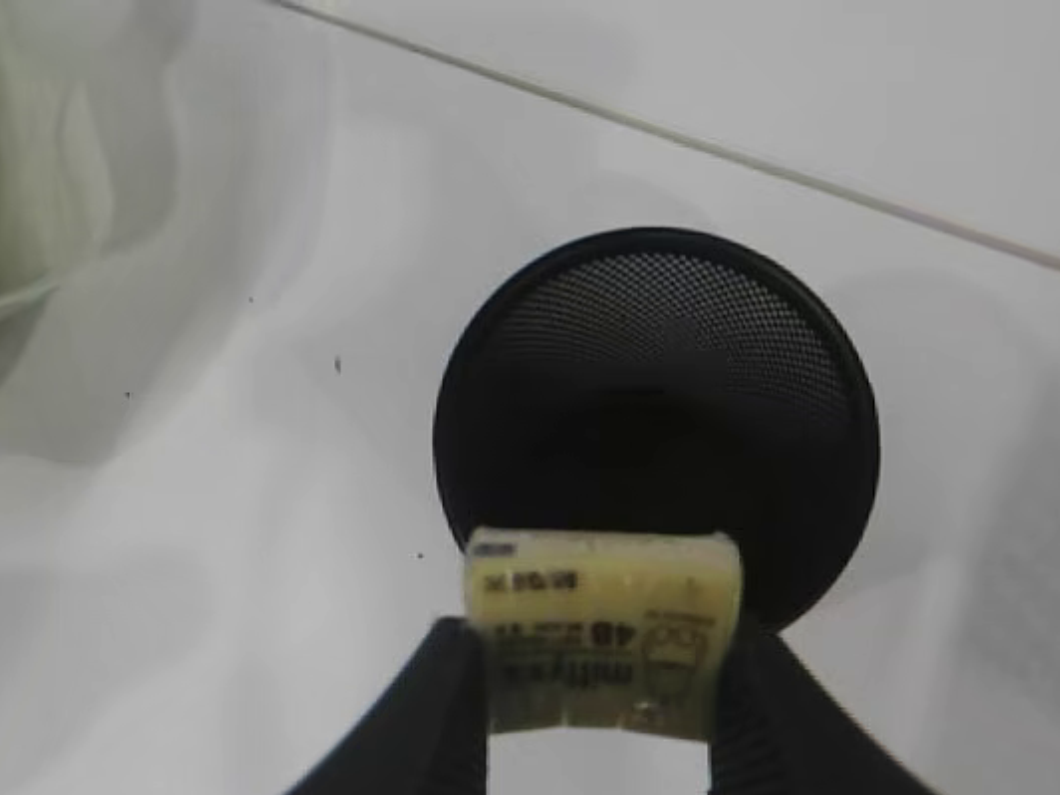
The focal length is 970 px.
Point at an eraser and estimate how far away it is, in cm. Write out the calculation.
Pixel: (600, 628)
Edges: (476, 632), (731, 639)
Span in the image = sqrt((731 - 476)^2 + (639 - 632)^2) = 255 px
Physical span ≈ 2.9 cm
Distance from the camera = focal length * physical span / span in the image = 970 * 2.9 / 255 = 11.0 cm
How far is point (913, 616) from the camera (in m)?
0.27
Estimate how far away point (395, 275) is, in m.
0.30
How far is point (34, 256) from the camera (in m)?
0.30
